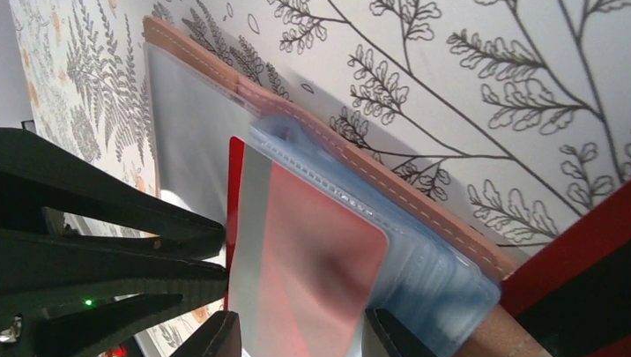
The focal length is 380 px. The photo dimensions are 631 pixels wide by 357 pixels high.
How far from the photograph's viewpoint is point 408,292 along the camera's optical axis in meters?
0.09

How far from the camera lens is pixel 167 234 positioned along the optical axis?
136 mm

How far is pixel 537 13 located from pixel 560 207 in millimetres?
33

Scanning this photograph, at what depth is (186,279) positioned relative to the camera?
0.399ft

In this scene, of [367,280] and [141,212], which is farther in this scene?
[141,212]

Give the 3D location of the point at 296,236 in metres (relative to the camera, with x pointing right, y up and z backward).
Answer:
(-0.005, -0.016, -0.103)

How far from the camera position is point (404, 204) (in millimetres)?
88

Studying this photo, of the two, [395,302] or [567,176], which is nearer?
[567,176]

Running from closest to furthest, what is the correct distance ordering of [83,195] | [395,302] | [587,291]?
1. [587,291]
2. [395,302]
3. [83,195]

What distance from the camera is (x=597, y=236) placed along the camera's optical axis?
6.3 cm

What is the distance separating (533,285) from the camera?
71 mm

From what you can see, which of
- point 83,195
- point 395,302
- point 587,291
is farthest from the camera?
point 83,195

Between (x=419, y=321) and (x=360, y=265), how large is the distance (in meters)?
0.02

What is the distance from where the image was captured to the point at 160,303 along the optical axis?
0.422 ft

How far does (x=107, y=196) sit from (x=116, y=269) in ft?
0.09

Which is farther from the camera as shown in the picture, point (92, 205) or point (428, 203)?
point (92, 205)

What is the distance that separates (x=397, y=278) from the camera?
86 millimetres

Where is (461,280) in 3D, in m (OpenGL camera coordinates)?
(0.030, -0.021, -0.079)

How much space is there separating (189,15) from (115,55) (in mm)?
89

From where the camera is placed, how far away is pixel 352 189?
0.298 ft

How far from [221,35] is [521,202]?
10.5 centimetres

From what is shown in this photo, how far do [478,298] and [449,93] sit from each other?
42 mm

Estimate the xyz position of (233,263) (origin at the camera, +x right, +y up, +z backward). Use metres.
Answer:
(-0.029, -0.029, -0.129)
